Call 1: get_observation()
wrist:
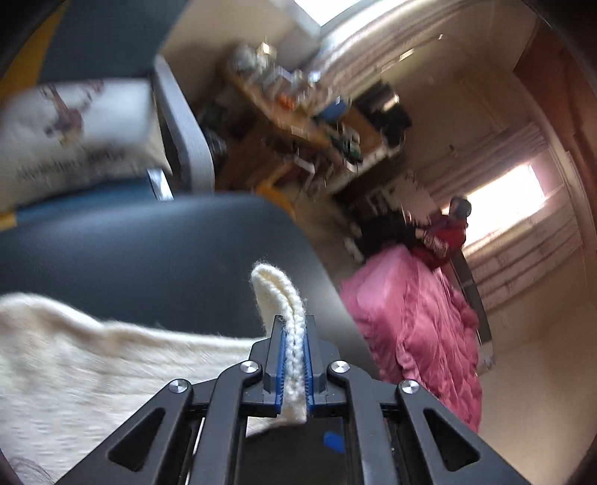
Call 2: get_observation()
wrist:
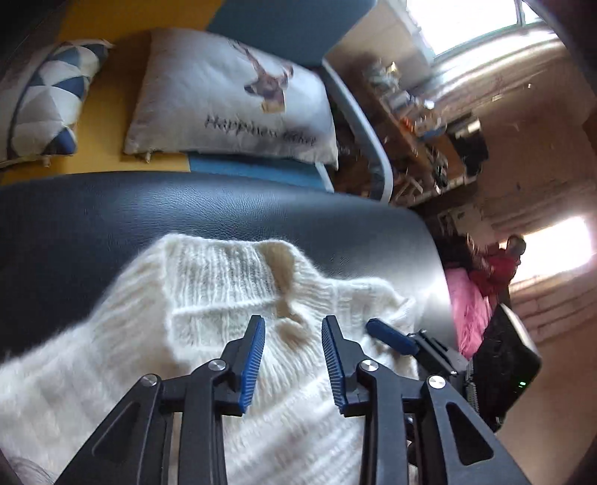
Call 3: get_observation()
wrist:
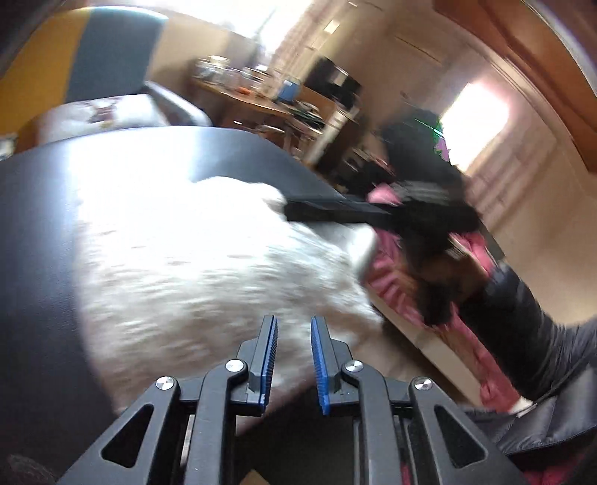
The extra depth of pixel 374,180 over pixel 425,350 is 0.80 m.
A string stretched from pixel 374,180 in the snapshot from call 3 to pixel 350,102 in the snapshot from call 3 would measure 1.03 m.
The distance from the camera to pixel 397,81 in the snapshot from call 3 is 2.04 m.
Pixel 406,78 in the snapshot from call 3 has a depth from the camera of 1.96 m.
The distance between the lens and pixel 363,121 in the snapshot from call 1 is 1.61 m.
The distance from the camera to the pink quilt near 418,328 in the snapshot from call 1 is 0.88 m.
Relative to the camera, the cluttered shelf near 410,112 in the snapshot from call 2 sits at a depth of 0.83 m.
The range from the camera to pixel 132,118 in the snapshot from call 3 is 0.52 m.
